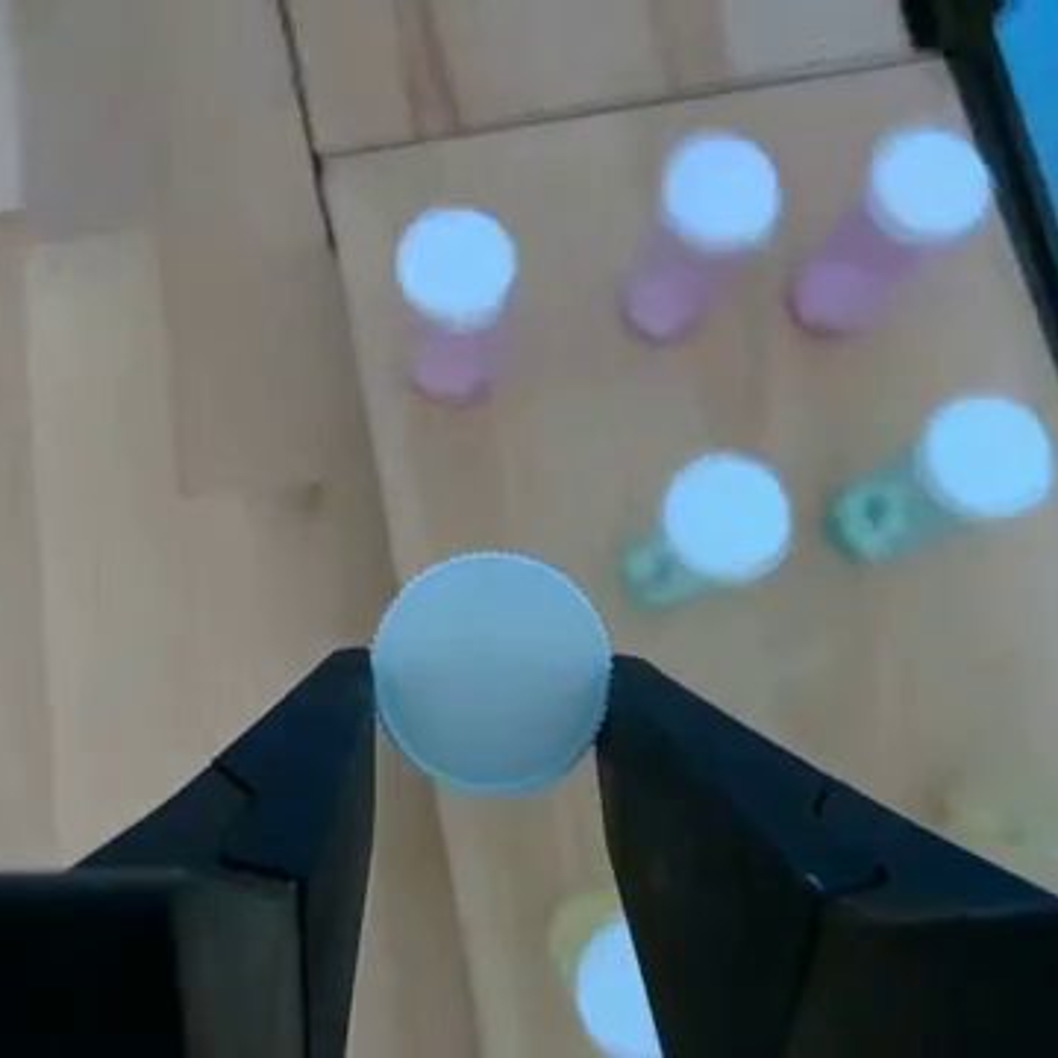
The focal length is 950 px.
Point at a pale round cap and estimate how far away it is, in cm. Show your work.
Position in the image: (492, 656)
Edges: (490, 553), (490, 792)
Apparent size = 792 - 553 = 239 px
Physical size ≈ 2.6 cm
Depth = focal length × physical size / apparent size = 950 × 2.6 / 239 = 10.3 cm
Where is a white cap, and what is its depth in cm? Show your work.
Position in the image: (985, 454)
Edges: (915, 458), (1053, 458)
Apparent size = 1053 - 915 = 138 px
Physical size ≈ 2.8 cm
Depth = focal length × physical size / apparent size = 950 × 2.8 / 138 = 19.3 cm
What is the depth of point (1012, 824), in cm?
24.2
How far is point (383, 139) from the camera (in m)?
0.34
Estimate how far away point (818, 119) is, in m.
0.29
